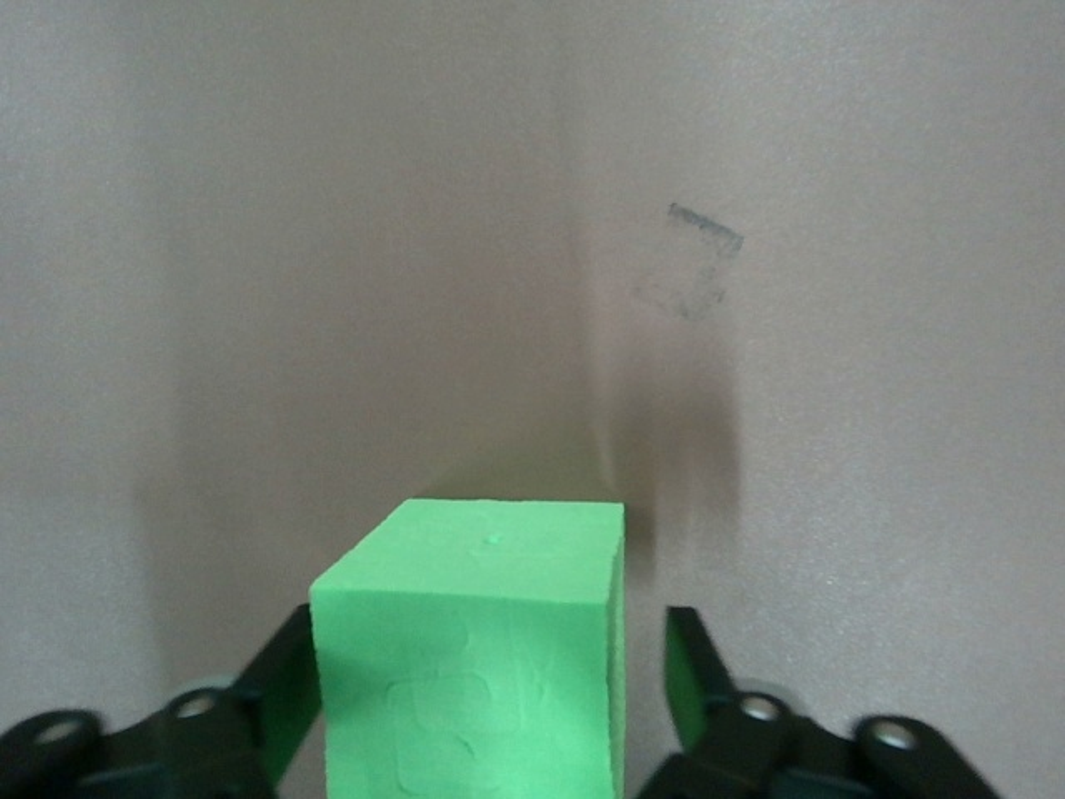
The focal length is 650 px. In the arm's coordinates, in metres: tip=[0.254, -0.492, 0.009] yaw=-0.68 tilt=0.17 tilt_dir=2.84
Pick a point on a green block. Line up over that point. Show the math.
Green block: at (473, 665)
Spot straight below the gripper: (497, 650)
Gap right in the image ≈ 0.006 m (as if seen from straight overhead; perspective puts the point's pixel left of the landing spot)
Gap up in the image ≈ 0.021 m (as if seen from straight overhead; perspective puts the point's pixel below the landing spot)
Image right, in the arm's axes = (cos(yaw), sin(yaw)) = (cos(-0.68), sin(-0.68)) = (0.778, -0.629)
Image up, in the arm's axes = (-sin(yaw), cos(yaw)) = (0.629, 0.778)
Move = gap right × image right + gap up × image up = 0.006 × (0.778, -0.629) + 0.021 × (0.629, 0.778) = (0.018, 0.013) m
Target = tip + move = (0.254, -0.492) + (0.018, 0.013) = (0.272, -0.479) m
Length of the move = √(0.018² + 0.013²) = 0.022 m
Lined up to begin with (within 0.02 m)? 0.022 ≥ 0.02, so no
